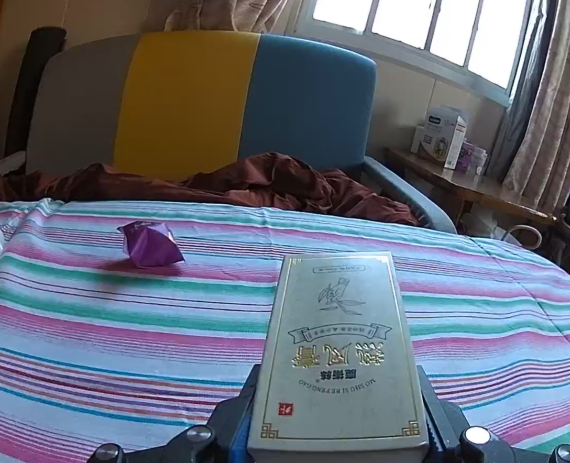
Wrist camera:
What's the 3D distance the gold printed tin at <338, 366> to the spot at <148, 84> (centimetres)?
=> 97cm.
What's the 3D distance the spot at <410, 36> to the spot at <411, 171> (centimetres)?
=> 69cm.
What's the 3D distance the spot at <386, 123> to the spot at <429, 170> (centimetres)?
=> 40cm.
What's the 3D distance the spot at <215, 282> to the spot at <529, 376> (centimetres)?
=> 27cm.
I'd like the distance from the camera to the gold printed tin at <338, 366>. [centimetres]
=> 9cm.
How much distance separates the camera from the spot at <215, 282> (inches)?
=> 10in.
